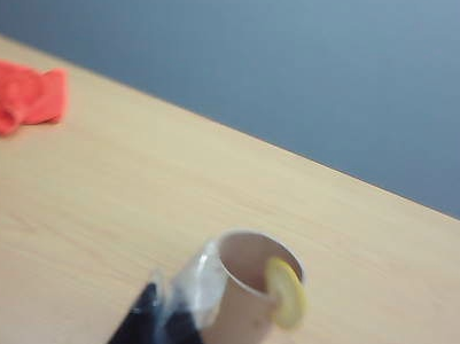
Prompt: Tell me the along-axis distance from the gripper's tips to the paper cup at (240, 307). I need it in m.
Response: 0.207 meters along the approach axis.

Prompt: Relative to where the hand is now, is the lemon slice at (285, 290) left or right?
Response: My answer: right.

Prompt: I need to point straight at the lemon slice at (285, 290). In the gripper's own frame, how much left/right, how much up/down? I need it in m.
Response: It's 0.061 meters to the right and 0.235 meters down.

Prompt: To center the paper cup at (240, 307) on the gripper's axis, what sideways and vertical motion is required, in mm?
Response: The alignment correction needed for the paper cup at (240, 307) in the gripper frame is 28 millimeters to the right and 256 millimeters down.

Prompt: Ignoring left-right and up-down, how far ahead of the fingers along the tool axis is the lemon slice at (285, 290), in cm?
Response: 20.5 centimeters or so.

